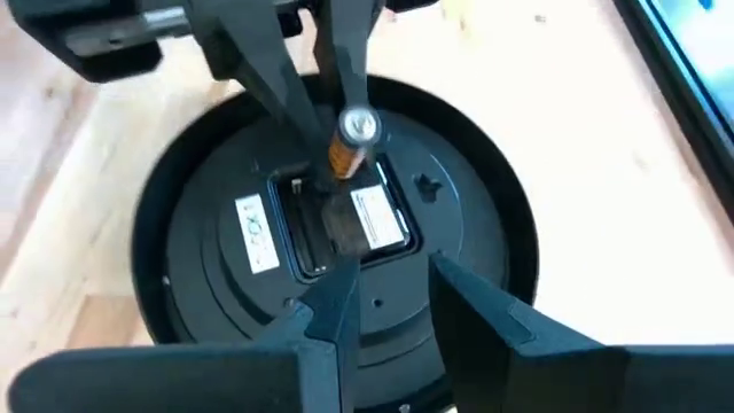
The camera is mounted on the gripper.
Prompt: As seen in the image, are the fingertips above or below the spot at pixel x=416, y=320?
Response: Above.

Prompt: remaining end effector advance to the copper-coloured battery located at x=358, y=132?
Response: Approximately 2.5 cm.

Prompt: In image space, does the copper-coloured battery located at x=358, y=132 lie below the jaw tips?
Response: No.

